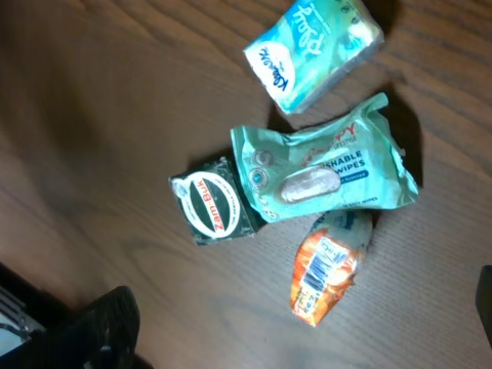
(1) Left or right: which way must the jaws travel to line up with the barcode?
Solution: Right
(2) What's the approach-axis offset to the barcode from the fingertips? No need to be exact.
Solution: ~92 mm
